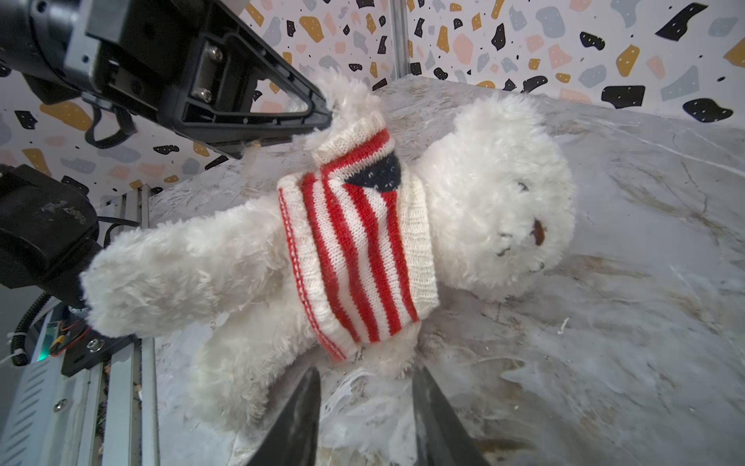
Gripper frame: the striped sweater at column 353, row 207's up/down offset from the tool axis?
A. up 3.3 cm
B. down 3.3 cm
A.
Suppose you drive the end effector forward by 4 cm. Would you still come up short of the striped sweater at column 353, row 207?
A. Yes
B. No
A.
